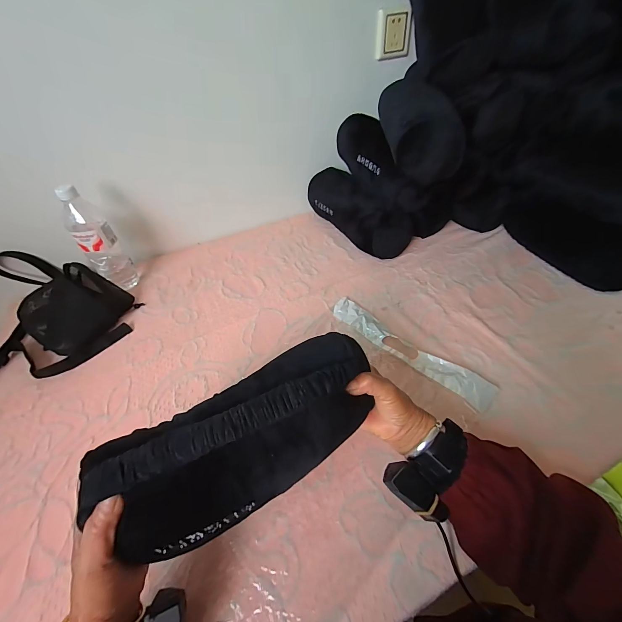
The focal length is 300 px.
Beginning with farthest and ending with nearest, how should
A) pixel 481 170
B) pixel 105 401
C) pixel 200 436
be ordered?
pixel 481 170
pixel 105 401
pixel 200 436

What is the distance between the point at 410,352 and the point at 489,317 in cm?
17.3

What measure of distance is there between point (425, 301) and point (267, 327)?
31.3 cm

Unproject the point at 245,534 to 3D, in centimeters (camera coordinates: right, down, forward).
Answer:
(-7.6, 26.0, 35.0)

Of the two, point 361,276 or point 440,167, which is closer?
point 440,167

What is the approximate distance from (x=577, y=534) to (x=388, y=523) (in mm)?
176

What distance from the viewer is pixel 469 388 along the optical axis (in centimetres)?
44.3

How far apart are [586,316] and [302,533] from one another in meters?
0.589

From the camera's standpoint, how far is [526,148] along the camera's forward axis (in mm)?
635

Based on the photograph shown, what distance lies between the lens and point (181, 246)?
80.3 cm

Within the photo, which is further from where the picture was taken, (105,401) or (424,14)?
(424,14)

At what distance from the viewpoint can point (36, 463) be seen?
1.393 feet

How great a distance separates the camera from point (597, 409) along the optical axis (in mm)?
423

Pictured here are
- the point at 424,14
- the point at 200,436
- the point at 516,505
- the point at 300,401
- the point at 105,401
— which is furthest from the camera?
the point at 424,14

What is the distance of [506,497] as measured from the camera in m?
0.294

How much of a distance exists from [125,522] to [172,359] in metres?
0.326

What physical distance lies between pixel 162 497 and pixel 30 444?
36.5cm

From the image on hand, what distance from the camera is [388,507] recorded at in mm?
361

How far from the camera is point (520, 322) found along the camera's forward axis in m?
0.541

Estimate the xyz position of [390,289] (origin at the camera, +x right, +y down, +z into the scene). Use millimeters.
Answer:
(165, -45, 625)

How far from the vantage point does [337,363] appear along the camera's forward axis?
29.7cm

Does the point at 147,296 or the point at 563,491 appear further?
the point at 147,296

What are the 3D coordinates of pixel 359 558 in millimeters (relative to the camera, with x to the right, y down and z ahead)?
(53, 271, 329)
